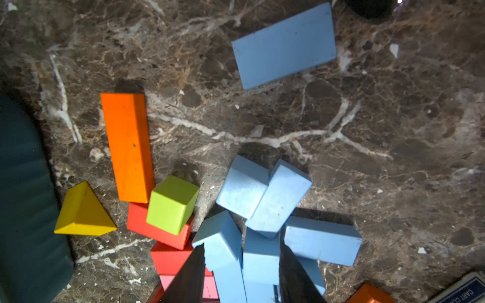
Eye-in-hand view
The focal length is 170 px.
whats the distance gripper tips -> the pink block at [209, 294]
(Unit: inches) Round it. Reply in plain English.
Straight-line range from the fingertips to the pink block at [209, 294]: 5 in.
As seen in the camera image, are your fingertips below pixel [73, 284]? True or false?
False.
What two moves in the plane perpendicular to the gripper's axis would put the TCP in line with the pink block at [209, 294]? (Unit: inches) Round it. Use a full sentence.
To line the gripper up with the pink block at [209, 294] in its own frame, it should move 1 in to the left and 4 in down.
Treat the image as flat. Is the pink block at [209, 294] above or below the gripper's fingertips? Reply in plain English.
In the image, the pink block at [209, 294] is below the gripper's fingertips.
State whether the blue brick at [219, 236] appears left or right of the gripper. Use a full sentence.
The blue brick at [219, 236] is positioned to the gripper's left.
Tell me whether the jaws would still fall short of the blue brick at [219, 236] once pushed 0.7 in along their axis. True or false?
true
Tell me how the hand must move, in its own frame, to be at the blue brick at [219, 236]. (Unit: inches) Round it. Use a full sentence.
In the end effector's own frame, reaching the blue brick at [219, 236] takes a move of 1 in to the left, 1 in down and 1 in forward.
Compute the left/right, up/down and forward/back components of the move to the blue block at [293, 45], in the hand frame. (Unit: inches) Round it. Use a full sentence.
The hand-frame displacement from the fingertips to the blue block at [293, 45] is 1 in to the right, 4 in up and 2 in forward.
